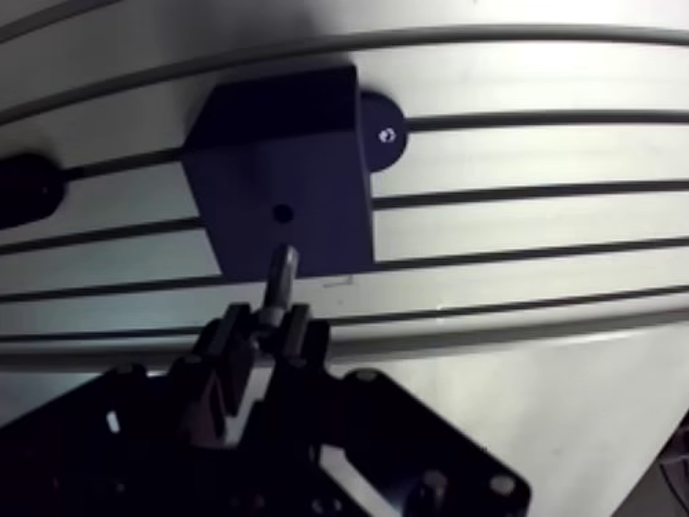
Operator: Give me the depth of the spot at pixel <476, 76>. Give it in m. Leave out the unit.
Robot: 0.253
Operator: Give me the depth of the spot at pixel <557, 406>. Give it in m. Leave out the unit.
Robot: 0.436
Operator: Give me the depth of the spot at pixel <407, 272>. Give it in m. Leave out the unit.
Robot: 0.346
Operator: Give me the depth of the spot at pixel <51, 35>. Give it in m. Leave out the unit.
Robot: 0.235
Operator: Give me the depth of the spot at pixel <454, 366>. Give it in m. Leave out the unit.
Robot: 0.399
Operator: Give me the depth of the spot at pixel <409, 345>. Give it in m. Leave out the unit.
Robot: 0.389
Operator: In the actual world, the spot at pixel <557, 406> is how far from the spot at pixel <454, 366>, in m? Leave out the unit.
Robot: 0.123
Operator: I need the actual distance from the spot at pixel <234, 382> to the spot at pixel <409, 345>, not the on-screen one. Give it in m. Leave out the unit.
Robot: 0.254
